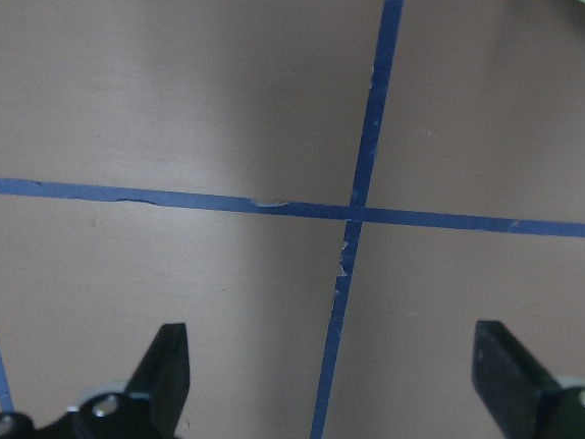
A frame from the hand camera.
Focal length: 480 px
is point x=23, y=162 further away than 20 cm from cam Yes.
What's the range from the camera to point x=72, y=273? Approximately 30.8 cm.
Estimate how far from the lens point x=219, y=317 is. Approximately 32.5 cm.
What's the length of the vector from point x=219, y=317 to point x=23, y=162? Approximately 15.3 cm.
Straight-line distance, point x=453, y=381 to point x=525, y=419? Approximately 26.6 cm.
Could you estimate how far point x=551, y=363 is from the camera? Approximately 35.0 cm.
